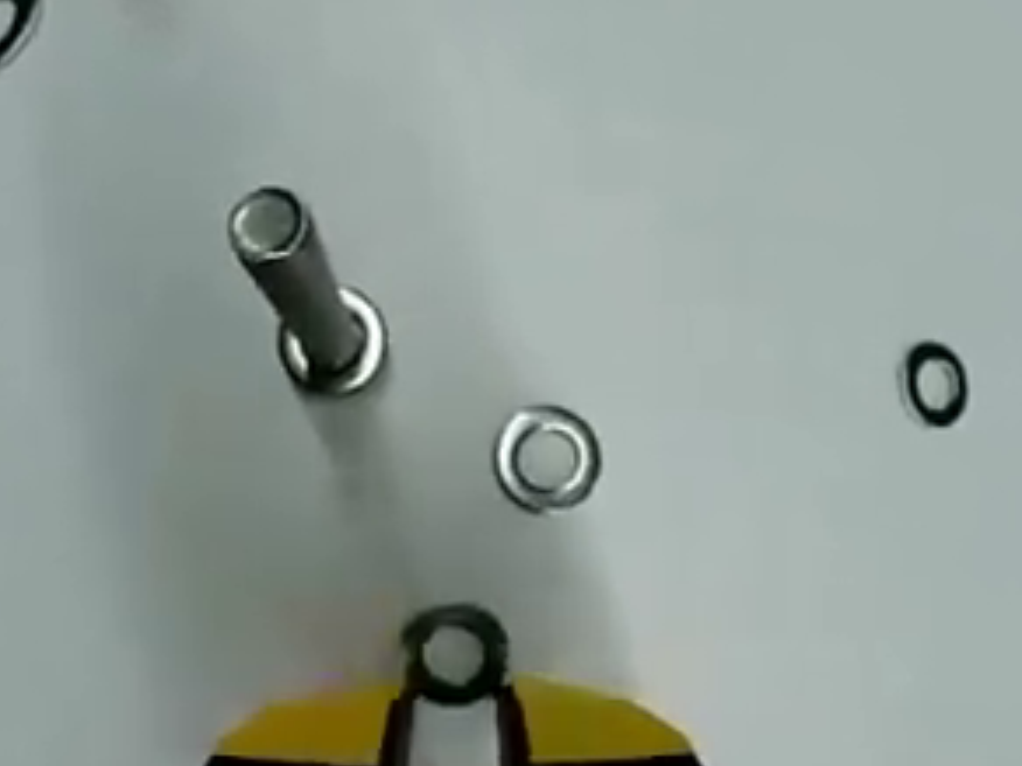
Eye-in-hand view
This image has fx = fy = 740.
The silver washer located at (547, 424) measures 2 cm across.
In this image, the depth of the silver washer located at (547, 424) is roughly 13 cm.
